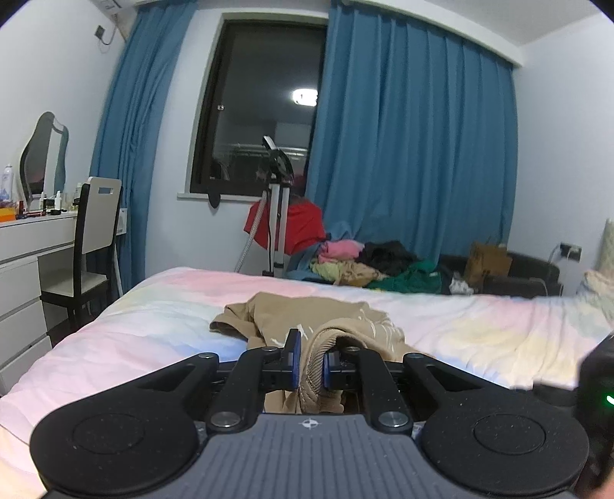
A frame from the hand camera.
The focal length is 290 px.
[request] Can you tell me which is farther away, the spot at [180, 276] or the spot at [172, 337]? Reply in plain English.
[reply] The spot at [180, 276] lies farther out.
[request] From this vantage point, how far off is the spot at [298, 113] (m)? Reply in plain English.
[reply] It's 1.703 meters away.
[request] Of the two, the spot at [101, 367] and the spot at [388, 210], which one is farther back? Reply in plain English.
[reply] That's the spot at [388, 210].
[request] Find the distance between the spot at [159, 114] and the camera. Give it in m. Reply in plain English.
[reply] Close to 1.456 meters.
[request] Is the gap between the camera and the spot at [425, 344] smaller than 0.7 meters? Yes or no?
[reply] yes
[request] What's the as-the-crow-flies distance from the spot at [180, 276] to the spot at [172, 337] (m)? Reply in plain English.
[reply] approx 0.268 meters
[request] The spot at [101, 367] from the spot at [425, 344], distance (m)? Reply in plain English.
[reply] About 0.529 meters.
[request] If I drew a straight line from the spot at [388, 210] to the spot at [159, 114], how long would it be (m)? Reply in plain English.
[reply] About 1.608 meters apart.
